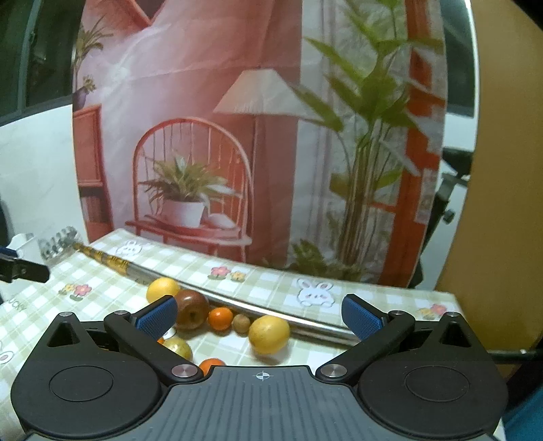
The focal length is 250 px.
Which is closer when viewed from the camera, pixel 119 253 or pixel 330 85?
pixel 330 85

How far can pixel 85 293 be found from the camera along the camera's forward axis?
0.413 m

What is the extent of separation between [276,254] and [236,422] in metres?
0.714

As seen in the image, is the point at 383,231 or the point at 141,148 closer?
the point at 383,231

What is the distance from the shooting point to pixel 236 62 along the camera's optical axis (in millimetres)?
537

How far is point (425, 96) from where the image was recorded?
460mm

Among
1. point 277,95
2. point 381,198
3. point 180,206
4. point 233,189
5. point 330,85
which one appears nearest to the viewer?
point 330,85

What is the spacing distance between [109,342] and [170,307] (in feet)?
0.147

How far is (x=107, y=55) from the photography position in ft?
1.909

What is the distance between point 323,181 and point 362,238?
0.189 meters

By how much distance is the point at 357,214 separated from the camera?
636 millimetres

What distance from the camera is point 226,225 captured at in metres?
0.748

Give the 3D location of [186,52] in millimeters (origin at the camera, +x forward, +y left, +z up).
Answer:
(546, 206, 517)

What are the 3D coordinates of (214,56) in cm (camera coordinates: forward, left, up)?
(54.0, 12.3, 48.1)

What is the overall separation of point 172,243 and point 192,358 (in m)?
0.556

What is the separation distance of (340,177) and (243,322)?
43.4 cm

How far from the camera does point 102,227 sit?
87.1cm

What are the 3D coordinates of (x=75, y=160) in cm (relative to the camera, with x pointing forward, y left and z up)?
(77.8, 73.5, 30.7)

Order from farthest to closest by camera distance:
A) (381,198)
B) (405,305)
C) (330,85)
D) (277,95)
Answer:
(381,198) > (277,95) > (330,85) > (405,305)

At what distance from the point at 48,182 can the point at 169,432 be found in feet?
5.231

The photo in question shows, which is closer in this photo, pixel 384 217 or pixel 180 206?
pixel 384 217

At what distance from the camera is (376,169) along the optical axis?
57.6cm

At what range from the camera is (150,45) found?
55.1cm
